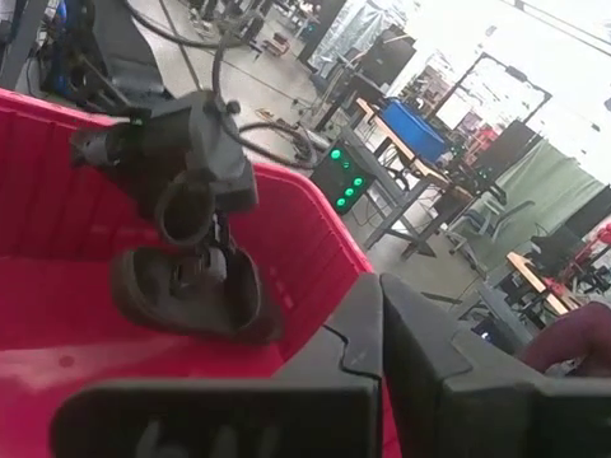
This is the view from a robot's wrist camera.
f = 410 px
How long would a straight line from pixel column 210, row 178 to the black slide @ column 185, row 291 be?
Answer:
Approximately 12.7 cm.
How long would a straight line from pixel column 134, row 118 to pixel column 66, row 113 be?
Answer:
Approximately 11.8 cm.
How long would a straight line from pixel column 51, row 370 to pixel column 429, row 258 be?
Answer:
Approximately 453.8 cm.
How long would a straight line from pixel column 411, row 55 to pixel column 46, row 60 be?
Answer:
Approximately 383.7 cm.
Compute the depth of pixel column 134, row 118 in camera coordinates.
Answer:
Approximately 36.7 cm.
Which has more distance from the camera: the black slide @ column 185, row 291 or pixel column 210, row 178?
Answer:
The black slide @ column 185, row 291.
